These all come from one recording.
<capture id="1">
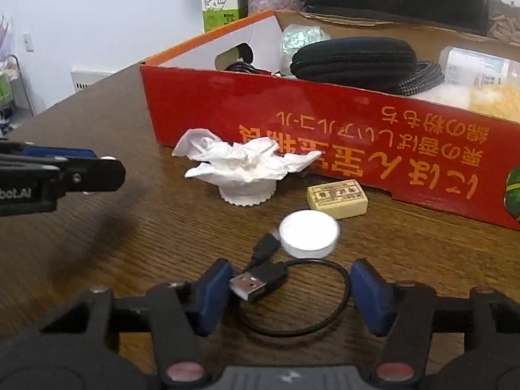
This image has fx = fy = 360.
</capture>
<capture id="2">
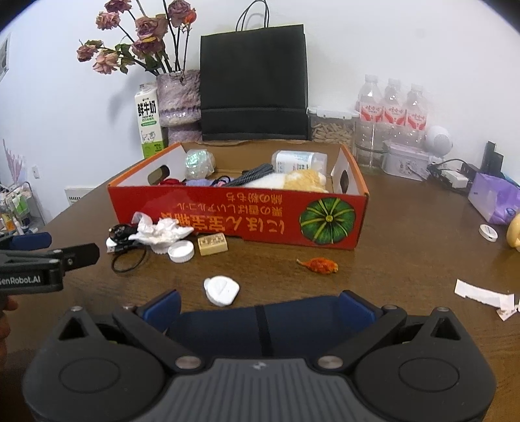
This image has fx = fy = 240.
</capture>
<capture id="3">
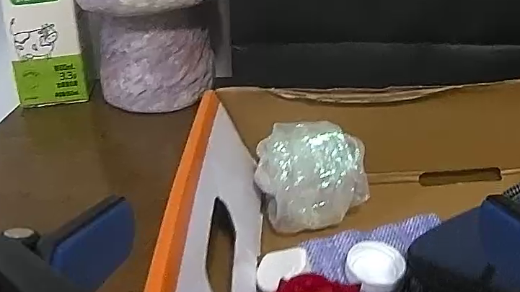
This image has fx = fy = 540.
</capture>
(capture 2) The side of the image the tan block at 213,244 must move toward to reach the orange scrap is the right.
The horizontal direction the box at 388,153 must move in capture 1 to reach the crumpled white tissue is left.
